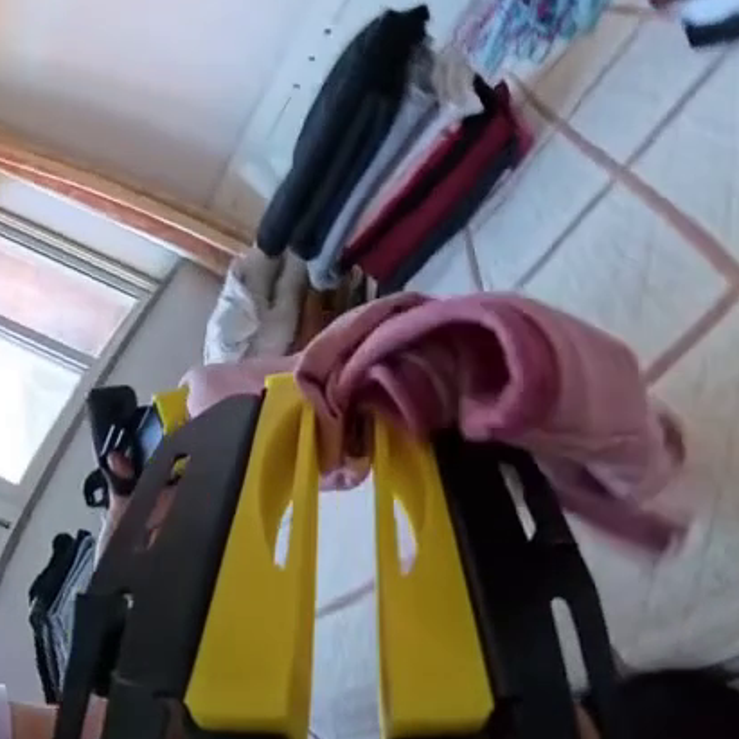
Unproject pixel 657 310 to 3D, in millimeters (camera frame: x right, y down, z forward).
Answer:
(158, -37, 254)

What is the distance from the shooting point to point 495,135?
0.50 meters

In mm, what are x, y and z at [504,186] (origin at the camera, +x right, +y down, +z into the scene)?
(145, -201, 526)

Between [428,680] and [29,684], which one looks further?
[29,684]

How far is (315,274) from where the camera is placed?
2.074ft

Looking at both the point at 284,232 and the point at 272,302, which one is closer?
the point at 284,232

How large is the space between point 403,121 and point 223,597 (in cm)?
49.9

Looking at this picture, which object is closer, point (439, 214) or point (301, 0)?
point (439, 214)

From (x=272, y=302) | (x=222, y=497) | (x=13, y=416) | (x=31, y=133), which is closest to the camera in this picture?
(x=222, y=497)

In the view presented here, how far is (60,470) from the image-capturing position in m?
1.16

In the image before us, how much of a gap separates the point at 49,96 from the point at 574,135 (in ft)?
6.77

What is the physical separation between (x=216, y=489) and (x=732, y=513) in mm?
212

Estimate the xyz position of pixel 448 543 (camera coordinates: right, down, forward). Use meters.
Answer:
(0.013, 0.028, 0.079)

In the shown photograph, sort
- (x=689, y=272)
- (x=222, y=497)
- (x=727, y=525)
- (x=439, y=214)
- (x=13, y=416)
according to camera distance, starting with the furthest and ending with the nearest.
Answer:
(x=13, y=416)
(x=439, y=214)
(x=689, y=272)
(x=727, y=525)
(x=222, y=497)

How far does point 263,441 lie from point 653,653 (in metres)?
0.24

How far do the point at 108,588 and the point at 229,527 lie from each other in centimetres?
2.3

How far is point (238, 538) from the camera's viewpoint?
7.7cm

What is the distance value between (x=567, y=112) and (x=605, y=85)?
2.17 inches

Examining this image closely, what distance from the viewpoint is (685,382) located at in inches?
8.67

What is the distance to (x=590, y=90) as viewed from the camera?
1.455 ft

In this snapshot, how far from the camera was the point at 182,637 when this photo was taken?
0.202 feet

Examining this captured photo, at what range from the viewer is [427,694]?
0.06 meters

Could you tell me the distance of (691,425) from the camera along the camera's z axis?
0.686 ft
